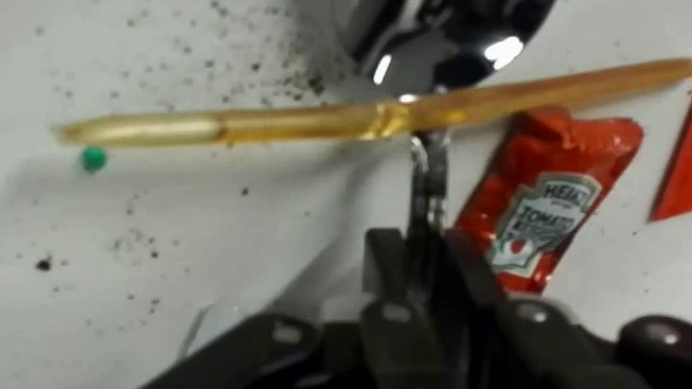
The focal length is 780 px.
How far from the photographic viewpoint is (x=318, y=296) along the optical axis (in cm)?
18.6

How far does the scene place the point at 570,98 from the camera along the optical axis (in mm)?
190

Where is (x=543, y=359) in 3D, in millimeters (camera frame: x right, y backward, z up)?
(28, -114, -24)

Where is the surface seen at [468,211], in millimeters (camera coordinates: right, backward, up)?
(30, -198, -4)

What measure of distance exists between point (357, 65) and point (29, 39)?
58 millimetres

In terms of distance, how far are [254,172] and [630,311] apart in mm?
159

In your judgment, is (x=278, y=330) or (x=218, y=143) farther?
(x=218, y=143)

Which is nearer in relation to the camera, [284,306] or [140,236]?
[140,236]

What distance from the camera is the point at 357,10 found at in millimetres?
137

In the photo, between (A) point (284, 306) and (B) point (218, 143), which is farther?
(A) point (284, 306)

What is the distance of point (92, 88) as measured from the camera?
5.13 inches

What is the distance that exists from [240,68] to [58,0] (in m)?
0.035

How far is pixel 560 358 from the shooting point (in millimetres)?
114

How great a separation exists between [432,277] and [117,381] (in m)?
0.072

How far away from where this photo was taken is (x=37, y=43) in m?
0.122

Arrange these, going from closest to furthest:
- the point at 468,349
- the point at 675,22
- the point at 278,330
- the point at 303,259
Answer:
the point at 278,330, the point at 468,349, the point at 303,259, the point at 675,22

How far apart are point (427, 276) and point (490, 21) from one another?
54mm

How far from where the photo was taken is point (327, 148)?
0.537ft

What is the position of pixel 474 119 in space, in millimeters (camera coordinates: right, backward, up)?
(26, -162, 15)

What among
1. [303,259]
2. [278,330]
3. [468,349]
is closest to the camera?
[278,330]

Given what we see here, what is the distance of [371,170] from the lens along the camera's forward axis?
0.173 metres

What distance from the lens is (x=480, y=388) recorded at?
13.4 cm

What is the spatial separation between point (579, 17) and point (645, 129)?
0.049 meters
